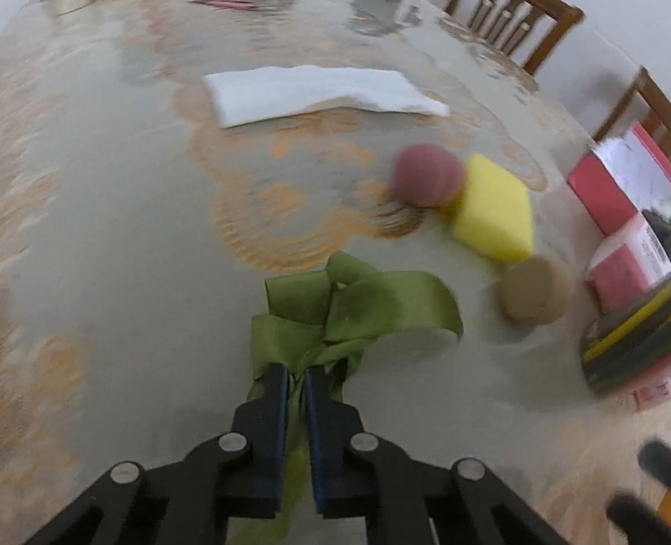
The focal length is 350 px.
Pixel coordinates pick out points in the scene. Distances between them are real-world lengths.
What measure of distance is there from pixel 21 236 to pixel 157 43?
0.243m

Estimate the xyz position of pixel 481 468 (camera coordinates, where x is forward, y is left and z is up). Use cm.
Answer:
(6.7, -3.6, -4.5)

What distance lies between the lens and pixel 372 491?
0.215 ft

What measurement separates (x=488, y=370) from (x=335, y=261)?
10.4 cm

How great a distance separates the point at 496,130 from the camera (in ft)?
0.973

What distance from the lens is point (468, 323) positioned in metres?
0.179

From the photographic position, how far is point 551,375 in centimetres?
17.8

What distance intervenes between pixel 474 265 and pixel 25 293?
257mm

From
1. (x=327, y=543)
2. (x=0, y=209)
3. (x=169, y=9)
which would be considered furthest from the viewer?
(x=169, y=9)

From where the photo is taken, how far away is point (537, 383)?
0.173m

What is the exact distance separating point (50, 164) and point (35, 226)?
54 millimetres

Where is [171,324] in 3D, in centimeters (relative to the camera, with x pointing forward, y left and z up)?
(14.1, 7.3, -2.3)

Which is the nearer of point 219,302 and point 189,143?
point 219,302

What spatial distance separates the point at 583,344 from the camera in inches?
7.75

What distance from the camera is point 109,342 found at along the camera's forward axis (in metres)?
0.128

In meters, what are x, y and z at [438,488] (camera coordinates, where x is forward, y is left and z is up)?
(0.067, -0.026, -0.050)

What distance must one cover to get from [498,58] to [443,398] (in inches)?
21.69

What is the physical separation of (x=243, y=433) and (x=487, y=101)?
1.295ft

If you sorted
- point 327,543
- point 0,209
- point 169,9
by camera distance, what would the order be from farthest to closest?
point 169,9
point 0,209
point 327,543

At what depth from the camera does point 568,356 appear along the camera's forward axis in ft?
0.618

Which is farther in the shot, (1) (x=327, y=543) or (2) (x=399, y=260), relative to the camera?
(2) (x=399, y=260)

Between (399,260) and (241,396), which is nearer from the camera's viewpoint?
(241,396)

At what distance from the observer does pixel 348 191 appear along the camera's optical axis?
0.664 feet
